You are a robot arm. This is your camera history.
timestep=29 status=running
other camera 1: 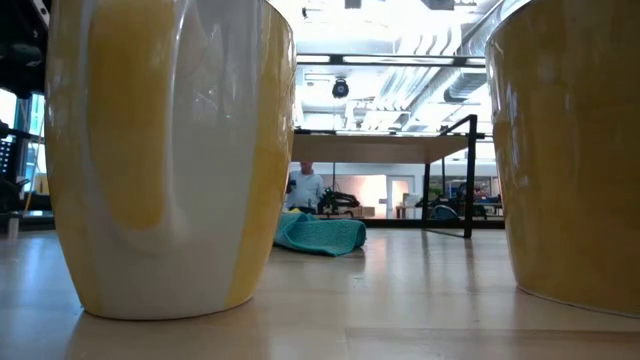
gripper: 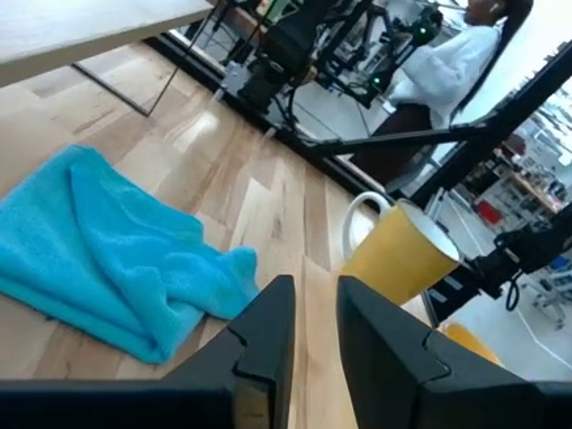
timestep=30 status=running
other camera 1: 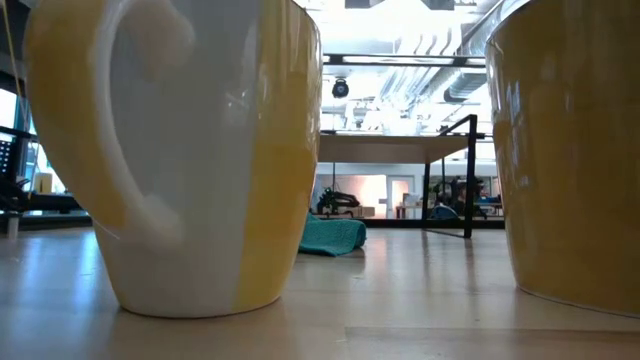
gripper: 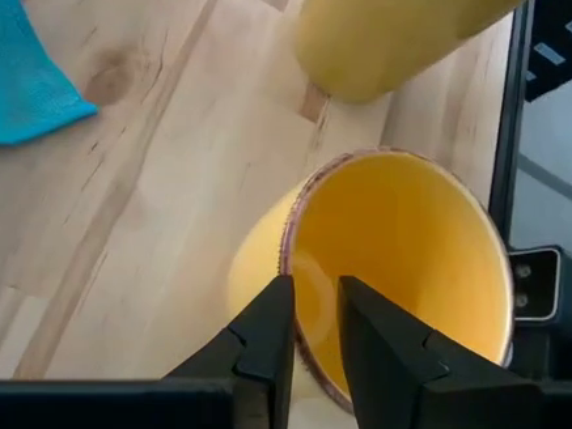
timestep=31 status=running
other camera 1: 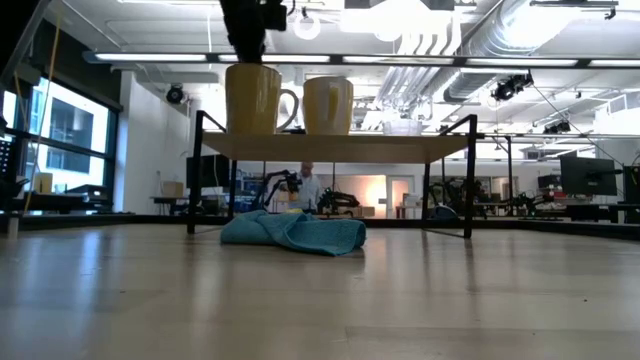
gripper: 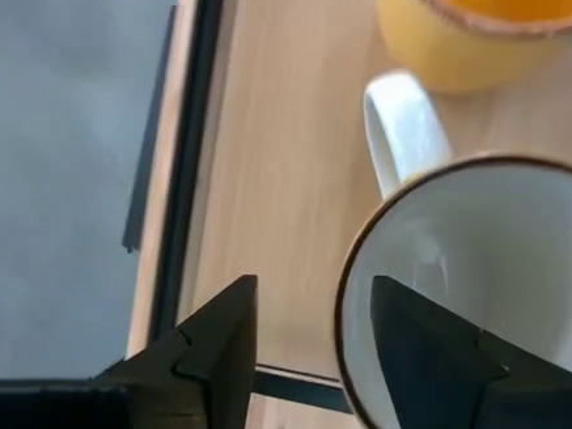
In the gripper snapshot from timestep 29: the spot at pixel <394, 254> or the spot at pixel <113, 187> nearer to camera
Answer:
spot at pixel <113, 187>
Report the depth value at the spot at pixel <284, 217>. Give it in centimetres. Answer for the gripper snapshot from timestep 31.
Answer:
22.9
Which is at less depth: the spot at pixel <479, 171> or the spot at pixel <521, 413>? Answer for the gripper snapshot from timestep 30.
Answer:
spot at pixel <521, 413>
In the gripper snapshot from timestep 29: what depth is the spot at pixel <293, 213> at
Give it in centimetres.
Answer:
57.2
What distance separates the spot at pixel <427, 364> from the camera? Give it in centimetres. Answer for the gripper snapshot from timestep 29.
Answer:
6.3
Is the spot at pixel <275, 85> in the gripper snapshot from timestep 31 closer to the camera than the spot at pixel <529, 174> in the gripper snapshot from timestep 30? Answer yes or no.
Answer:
Yes.
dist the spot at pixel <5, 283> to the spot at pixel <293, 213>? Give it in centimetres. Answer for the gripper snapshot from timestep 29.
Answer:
37.8
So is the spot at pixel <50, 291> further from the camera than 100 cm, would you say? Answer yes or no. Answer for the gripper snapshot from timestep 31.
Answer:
Yes.
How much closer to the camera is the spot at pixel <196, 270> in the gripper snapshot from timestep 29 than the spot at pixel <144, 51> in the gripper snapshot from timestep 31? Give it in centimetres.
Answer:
95.9
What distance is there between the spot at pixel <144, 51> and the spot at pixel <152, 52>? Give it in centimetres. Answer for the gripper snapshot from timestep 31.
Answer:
2.7
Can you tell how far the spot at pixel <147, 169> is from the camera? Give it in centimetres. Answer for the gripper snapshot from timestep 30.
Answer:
21.2
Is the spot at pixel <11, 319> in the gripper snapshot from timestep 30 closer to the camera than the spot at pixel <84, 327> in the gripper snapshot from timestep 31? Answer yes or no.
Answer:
Yes.
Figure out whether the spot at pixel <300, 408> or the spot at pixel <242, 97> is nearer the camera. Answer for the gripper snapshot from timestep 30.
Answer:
spot at pixel <300, 408>
